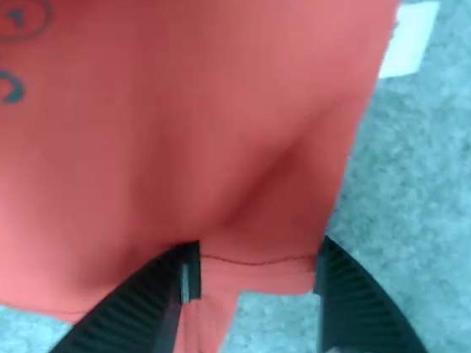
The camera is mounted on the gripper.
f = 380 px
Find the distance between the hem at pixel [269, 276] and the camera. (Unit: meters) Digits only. 0.125
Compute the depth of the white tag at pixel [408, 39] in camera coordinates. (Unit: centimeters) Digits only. 10.8
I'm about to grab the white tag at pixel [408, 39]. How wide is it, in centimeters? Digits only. 1.0
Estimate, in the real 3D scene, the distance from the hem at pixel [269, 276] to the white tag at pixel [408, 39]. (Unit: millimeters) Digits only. 82
